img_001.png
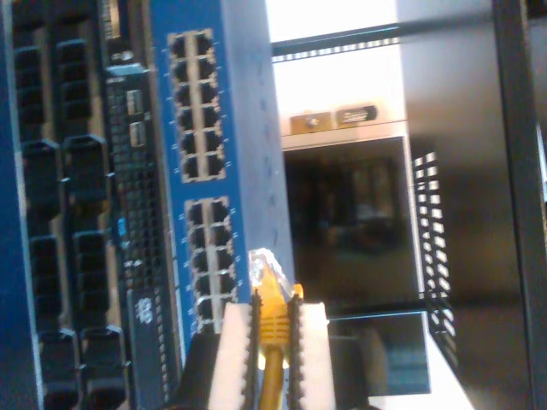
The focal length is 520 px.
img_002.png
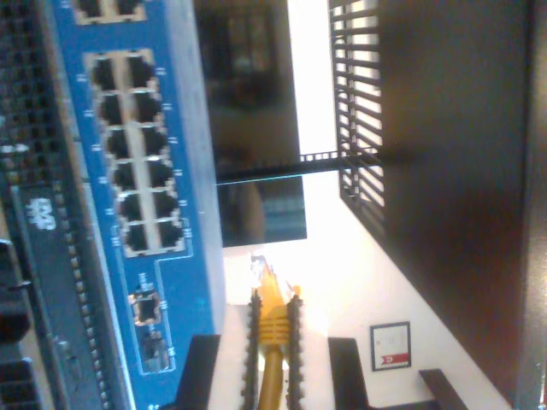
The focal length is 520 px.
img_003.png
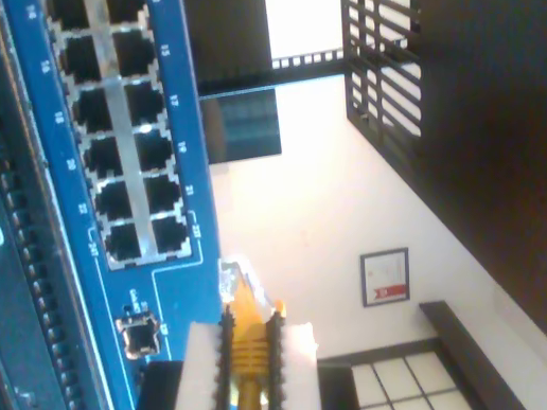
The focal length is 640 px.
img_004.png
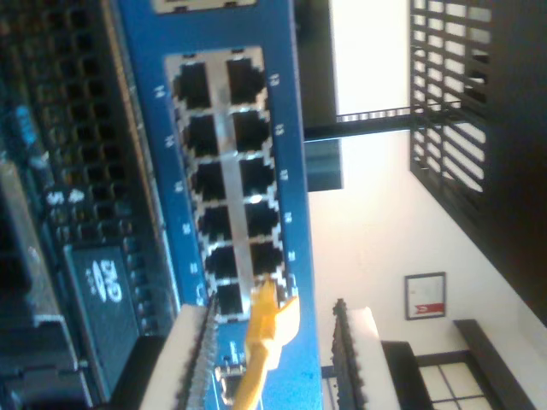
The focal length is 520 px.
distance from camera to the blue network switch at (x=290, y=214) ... 0.16 m
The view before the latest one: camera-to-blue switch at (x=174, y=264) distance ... 0.20 m
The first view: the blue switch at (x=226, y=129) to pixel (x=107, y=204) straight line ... 0.08 m
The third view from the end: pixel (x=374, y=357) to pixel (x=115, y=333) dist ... 3.89 m
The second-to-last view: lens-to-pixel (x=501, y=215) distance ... 0.35 m
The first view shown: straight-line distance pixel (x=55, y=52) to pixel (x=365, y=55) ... 0.81 m
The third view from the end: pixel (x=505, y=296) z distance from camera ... 0.27 m
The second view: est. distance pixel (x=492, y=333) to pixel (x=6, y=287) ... 0.25 m
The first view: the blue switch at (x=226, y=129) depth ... 0.31 m
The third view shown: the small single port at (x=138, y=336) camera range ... 0.21 m
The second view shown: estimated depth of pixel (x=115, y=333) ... 0.24 m
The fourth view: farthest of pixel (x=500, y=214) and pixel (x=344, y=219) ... Pixel (x=344, y=219)
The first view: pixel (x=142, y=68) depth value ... 0.30 m
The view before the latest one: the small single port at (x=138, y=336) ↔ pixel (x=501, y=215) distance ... 0.22 m
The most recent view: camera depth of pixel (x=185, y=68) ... 0.14 m
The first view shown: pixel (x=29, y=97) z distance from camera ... 0.30 m
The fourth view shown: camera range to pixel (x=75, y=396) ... 0.17 m
